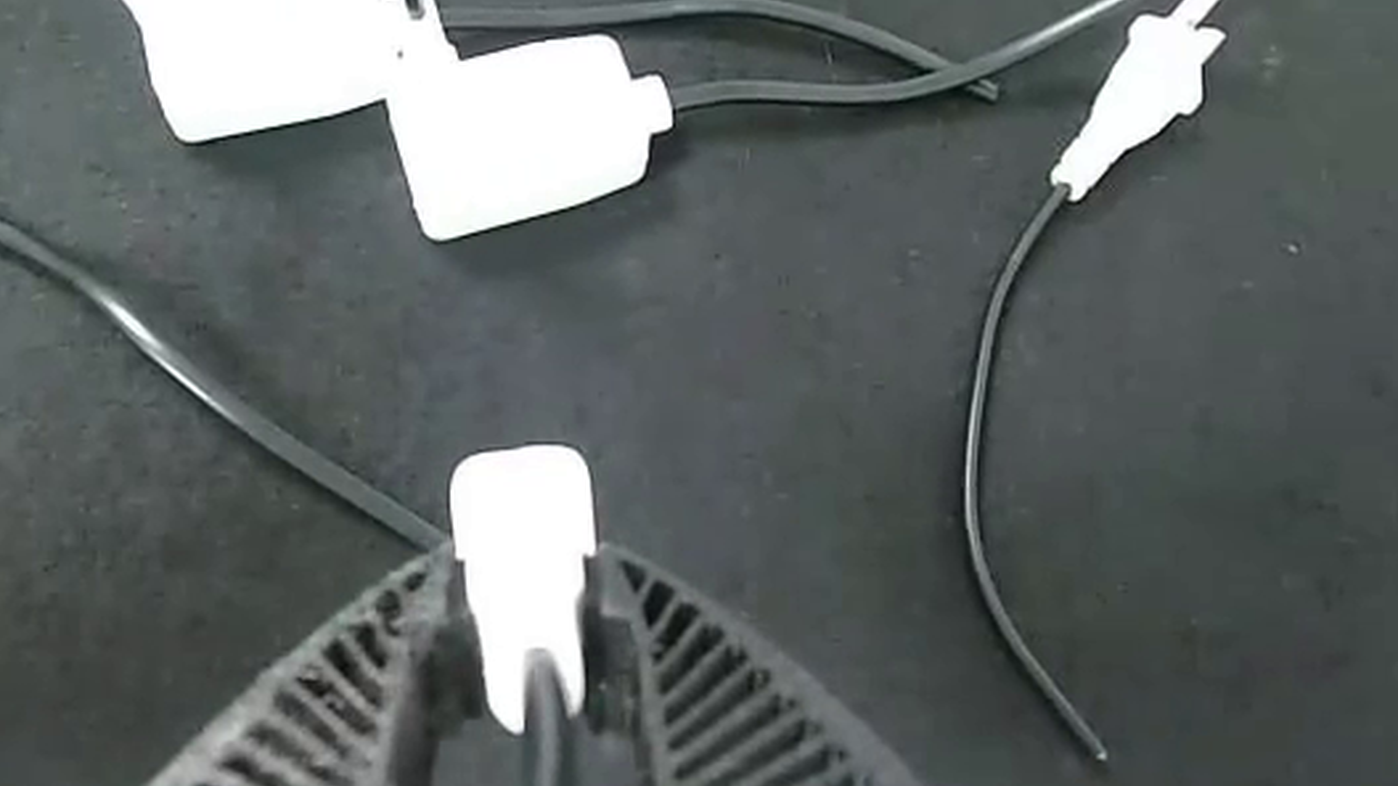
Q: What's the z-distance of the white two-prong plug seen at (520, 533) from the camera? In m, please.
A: 0.131
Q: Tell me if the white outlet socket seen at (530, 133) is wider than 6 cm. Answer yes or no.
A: No
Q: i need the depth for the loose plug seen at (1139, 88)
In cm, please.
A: 25.2
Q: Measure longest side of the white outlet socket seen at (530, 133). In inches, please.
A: 2.2
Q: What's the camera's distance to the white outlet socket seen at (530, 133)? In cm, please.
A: 24.0
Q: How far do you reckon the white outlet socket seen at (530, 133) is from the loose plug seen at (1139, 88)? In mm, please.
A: 127
